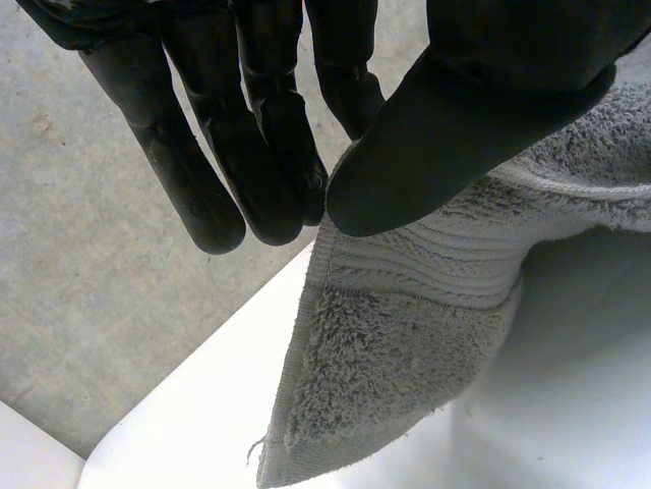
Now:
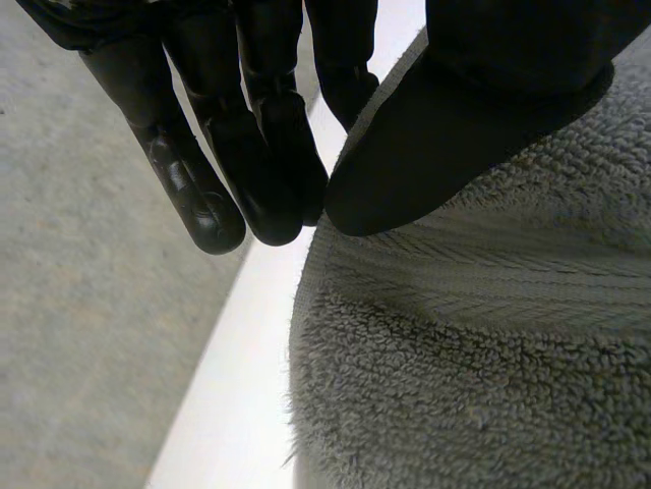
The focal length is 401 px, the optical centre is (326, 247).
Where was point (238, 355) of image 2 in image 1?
[225, 351]
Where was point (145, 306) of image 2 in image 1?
[178, 290]
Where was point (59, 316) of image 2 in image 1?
[120, 272]
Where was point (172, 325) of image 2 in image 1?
[190, 312]
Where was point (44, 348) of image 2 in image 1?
[100, 290]
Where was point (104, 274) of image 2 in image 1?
[161, 256]
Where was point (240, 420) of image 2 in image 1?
[205, 393]
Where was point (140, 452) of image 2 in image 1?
[125, 396]
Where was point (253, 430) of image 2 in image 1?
[210, 402]
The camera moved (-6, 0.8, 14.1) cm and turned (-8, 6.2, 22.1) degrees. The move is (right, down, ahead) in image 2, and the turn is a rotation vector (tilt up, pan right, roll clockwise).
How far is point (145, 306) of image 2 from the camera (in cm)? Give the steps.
Same point in image 1: (178, 290)
Lens distortion: small
With the camera's turn undone = (178, 290) rotated by (8, -6.2, -22.1) degrees = (148, 298)
Shift in y = 298 - 306 = -8 px, too small to triangulate
Depth ~ 51.2 cm
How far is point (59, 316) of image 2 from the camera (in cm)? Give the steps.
Same point in image 1: (120, 272)
Lens distortion: small
With the camera's turn undone = (120, 272) rotated by (8, -6.2, -22.1) degrees = (81, 305)
Shift in x = 81 - 59 = 22 px
Pixels from centre = 81 - 326 = -245 px
Depth = (focal length * move right - pixels from centre * move ahead) / shift = (401 * (-6) - (-245) * 14.1) / 22 = (-2406 - (-3454.5)) / 22 = 1048.5 / 22 = 47.7 cm
